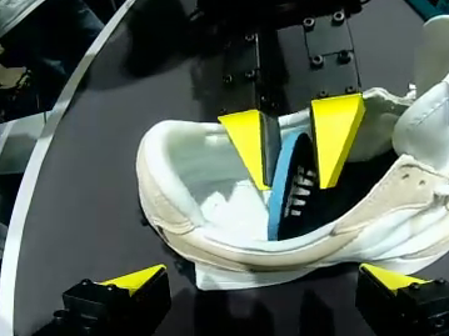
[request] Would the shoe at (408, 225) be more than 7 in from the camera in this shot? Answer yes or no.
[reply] No
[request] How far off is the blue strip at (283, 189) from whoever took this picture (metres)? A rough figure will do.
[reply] About 0.11 m
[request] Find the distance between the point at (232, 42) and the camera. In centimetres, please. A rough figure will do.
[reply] About 12 cm
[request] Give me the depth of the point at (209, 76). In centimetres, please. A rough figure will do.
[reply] About 30 cm
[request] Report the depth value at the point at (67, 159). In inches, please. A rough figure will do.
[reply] About 11 in
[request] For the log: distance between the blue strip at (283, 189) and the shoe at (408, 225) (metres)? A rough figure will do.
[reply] About 0.08 m
